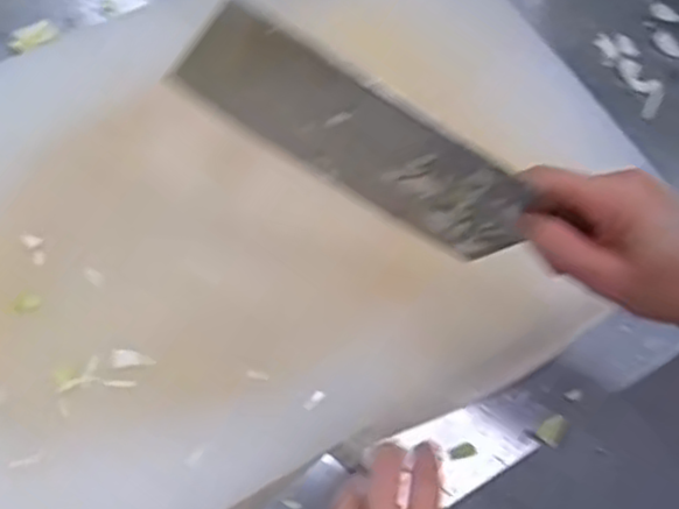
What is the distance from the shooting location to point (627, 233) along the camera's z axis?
1.355 feet

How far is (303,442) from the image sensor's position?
49.7 cm

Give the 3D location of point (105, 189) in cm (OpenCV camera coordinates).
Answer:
(-15.5, -4.3, 52.6)

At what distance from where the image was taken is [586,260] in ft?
1.39

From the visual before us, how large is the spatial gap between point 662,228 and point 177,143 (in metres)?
0.30

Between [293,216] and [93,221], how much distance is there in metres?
0.13

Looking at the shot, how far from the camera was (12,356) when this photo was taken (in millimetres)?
478

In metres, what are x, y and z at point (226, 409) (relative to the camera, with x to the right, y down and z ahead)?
(-0.069, 0.093, 0.494)

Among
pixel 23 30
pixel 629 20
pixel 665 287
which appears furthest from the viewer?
pixel 629 20

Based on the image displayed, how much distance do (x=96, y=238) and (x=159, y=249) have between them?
0.137 feet

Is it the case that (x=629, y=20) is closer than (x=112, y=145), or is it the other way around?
(x=112, y=145)

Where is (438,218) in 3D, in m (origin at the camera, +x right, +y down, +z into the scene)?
(0.055, -0.021, 0.473)

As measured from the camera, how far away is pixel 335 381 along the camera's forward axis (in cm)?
51.3

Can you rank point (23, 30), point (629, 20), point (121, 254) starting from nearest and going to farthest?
1. point (121, 254)
2. point (23, 30)
3. point (629, 20)

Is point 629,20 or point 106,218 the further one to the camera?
point 629,20

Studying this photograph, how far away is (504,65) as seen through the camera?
64.4cm

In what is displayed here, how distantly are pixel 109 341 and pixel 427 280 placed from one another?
207 mm

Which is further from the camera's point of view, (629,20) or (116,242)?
(629,20)

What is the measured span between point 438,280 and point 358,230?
61 mm

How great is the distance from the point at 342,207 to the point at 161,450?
0.19 metres

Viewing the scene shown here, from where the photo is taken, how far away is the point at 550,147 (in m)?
0.63

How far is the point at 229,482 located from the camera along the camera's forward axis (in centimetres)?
48.0

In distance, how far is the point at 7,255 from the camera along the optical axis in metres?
0.50
